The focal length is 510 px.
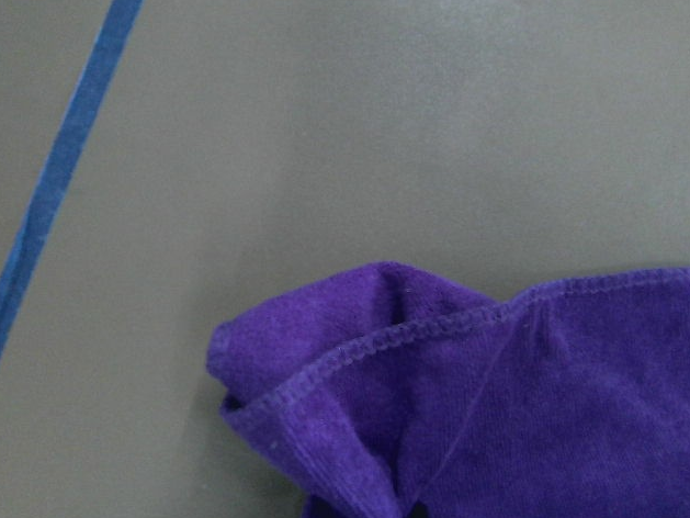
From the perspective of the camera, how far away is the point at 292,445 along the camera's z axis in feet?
0.462

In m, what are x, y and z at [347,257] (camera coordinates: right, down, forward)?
(0.001, -0.001, 0.175)

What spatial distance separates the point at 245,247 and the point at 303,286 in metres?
0.026

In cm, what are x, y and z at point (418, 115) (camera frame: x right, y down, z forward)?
(2.6, -5.0, 17.8)

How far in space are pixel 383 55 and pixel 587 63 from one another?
74mm

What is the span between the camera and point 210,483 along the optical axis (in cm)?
16.9

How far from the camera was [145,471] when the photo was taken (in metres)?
0.168

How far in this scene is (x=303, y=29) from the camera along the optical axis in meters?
0.178

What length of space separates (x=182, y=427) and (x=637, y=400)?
0.152 metres

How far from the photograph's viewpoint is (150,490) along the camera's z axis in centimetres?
16.8

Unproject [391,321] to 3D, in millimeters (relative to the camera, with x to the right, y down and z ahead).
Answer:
(15, 20, 165)

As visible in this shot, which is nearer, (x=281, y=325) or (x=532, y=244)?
(x=281, y=325)

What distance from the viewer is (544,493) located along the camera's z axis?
163 mm

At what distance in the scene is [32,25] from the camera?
6.83 inches

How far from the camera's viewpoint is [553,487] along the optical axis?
163mm

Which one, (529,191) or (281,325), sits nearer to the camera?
(281,325)

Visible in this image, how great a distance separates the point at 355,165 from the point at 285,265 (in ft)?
0.139

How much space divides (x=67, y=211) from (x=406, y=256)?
4.56 inches

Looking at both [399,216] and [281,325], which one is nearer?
[281,325]

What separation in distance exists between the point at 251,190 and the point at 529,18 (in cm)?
11.7

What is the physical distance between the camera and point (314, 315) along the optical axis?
159 millimetres
